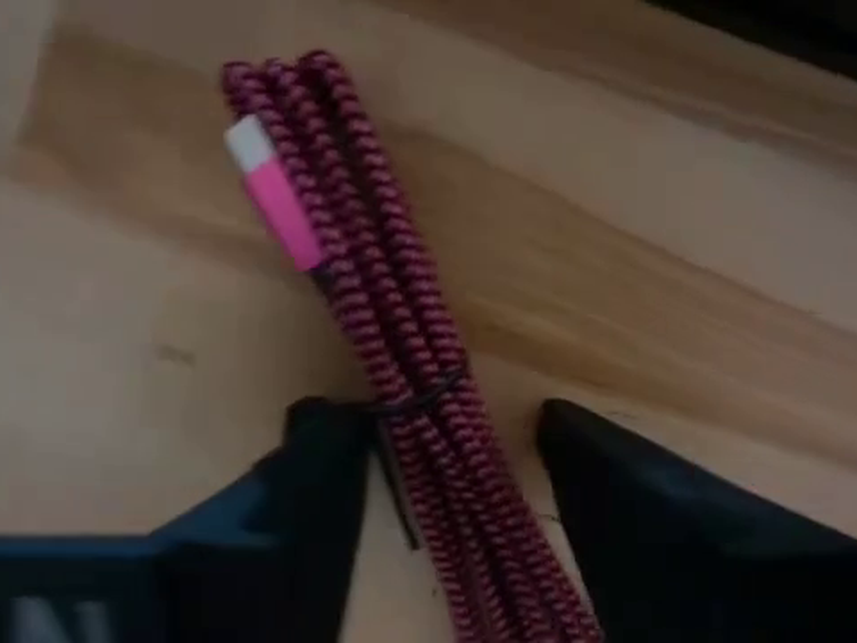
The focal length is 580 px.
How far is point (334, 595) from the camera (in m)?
0.079
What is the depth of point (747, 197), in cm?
9.5
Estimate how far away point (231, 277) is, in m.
0.093
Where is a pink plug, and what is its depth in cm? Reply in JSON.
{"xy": [272, 193], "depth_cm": 8.4}
